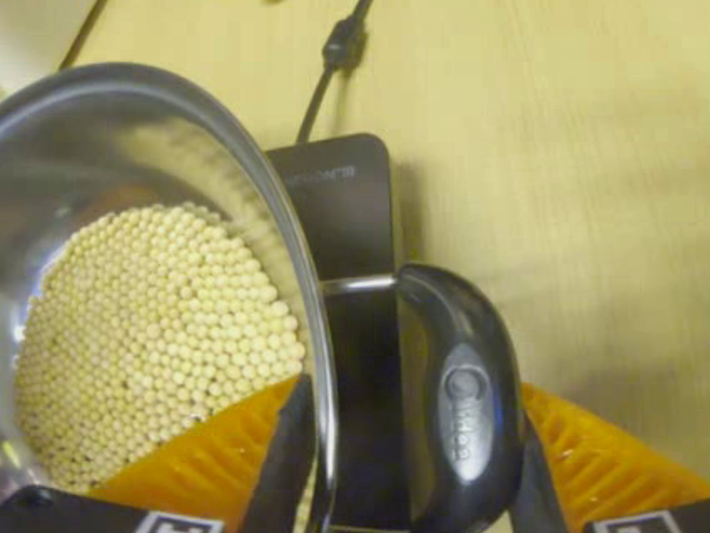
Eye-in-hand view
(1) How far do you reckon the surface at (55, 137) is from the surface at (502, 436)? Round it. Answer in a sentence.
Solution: From the surface at (55, 137) to the surface at (502, 436) it is 23 cm.
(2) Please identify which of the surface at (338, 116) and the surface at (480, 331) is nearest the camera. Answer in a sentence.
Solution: Of the surface at (338, 116) and the surface at (480, 331), the lower depth value goes to the surface at (480, 331).
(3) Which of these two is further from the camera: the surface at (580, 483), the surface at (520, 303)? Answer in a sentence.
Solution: Of the surface at (580, 483) and the surface at (520, 303), the camera is farther from the surface at (520, 303).
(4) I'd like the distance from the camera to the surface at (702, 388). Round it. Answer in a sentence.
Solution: The surface at (702, 388) has a depth from the camera of 20 cm.
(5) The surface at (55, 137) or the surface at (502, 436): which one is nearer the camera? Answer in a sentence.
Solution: Comparing how far the surface at (55, 137) and the surface at (502, 436) are from the camera, the nearer is the surface at (502, 436).
